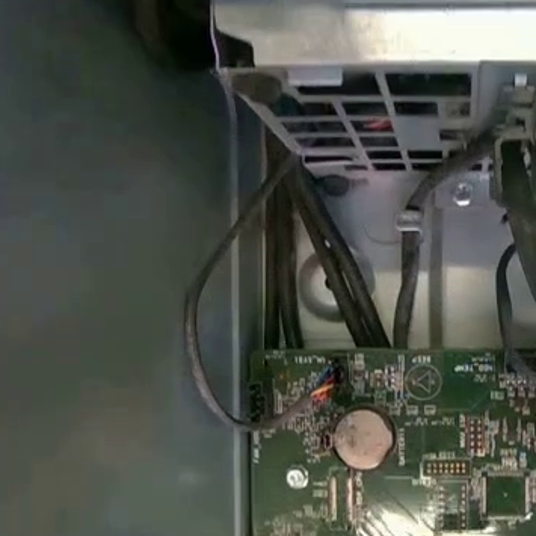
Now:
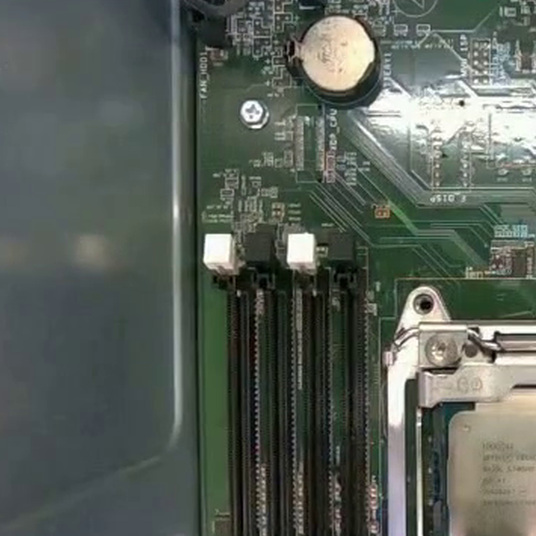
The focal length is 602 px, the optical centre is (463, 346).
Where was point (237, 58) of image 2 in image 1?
[283, 431]
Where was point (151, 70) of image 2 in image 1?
[221, 475]
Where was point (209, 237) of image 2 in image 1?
out of view
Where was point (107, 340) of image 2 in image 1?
out of view
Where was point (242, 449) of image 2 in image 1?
out of view
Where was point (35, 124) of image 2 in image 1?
out of view
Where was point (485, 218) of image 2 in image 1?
out of view
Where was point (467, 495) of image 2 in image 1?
out of view
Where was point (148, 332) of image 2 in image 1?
out of view
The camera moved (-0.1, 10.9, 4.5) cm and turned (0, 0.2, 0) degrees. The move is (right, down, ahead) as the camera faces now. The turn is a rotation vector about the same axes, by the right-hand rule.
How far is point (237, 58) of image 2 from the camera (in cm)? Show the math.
In image 1: (283, 431)
Lens distortion: small
Without the rotation = (283, 431) rotated by (0, -0.2, 0) degrees = (281, 431)
Disparity in y = 431 - 58 = 373 px
Pixels from centre = 431 - 346 = 85 px
Depth = (focal length · move down - pixels from centre · move ahead) / disparity = (602 · 10.9 - 85 · 4.5) / 373 = (6561.8 - 382.5) / 373 = 6179.3 / 373 = 16.6 cm
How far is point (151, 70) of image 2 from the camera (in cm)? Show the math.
In image 1: (221, 475)
Lens distortion: small
Without the rotation = (221, 475) rotated by (0, -0.2, 0) degrees = (219, 475)
Disparity in y = 475 - 70 = 405 px
Pixels from centre = 475 - 346 = 129 px
Depth = (focal length · move down - pixels from centre · move ahead) / disparity = (602 · 10.9 - 129 · 4.5) / 405 = (6561.8 - 580.5) / 405 = 5981.3 / 405 = 14.8 cm
